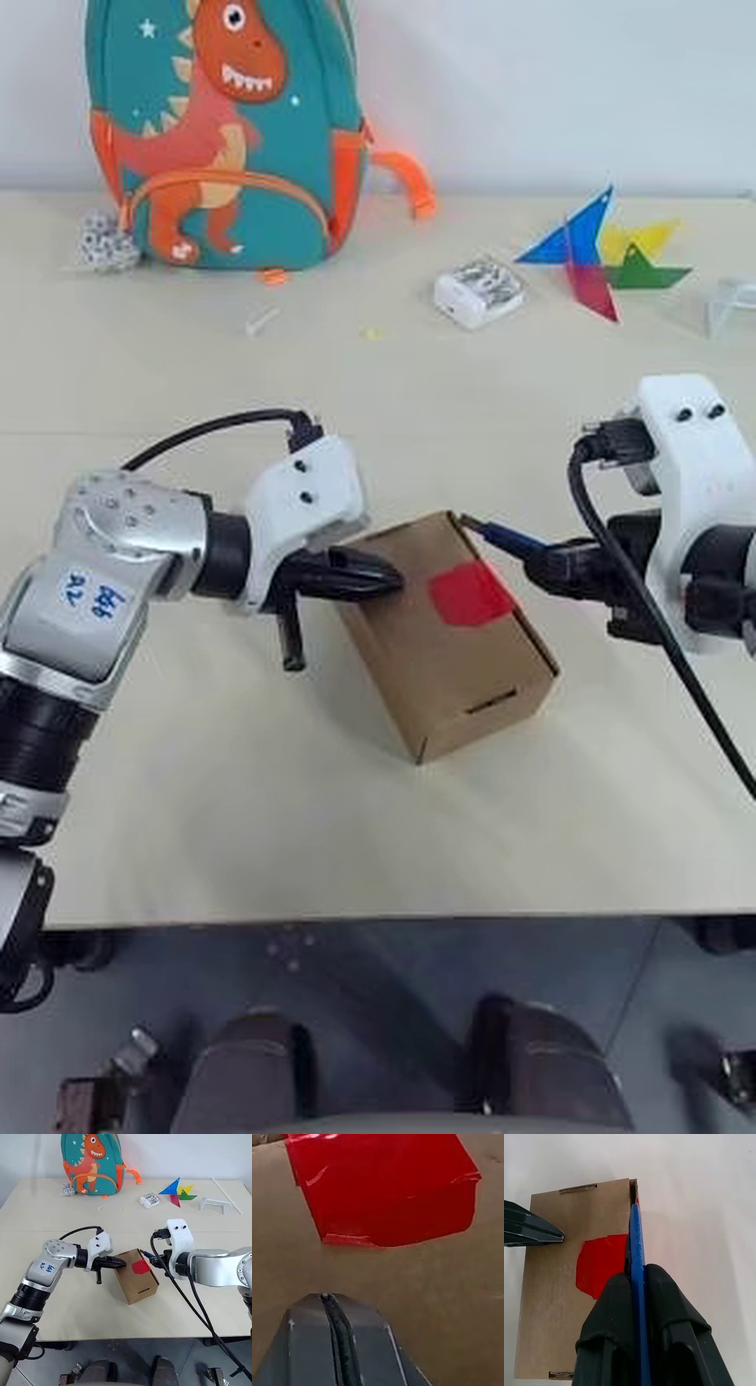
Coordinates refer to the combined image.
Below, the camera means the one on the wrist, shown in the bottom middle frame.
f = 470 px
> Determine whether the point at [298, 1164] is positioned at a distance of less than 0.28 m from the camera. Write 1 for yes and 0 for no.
1
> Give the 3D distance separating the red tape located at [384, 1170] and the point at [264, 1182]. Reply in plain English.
Taking depth into account, the red tape located at [384, 1170] and the point at [264, 1182] are 0.032 m apart.
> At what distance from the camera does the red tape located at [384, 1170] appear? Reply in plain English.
The red tape located at [384, 1170] has a depth from the camera of 0.124 m.
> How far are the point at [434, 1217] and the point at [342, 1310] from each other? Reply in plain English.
The estimated distance from the point at [342, 1310] to the point at [434, 1217] is 0.049 m.
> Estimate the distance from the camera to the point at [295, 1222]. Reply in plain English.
The range from the camera to the point at [295, 1222] is 0.118 m.
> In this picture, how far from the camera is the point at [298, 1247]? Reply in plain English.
The point at [298, 1247] is at a depth of 0.114 m.
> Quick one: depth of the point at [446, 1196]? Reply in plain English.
Seen from the camera, the point at [446, 1196] lies at a depth of 0.123 m.
